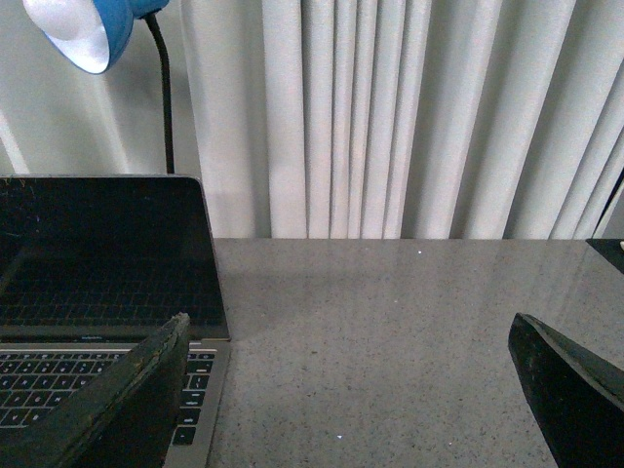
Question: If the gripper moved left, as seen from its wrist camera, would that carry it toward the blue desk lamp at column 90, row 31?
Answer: yes

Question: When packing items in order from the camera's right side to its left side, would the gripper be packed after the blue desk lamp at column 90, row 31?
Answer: no

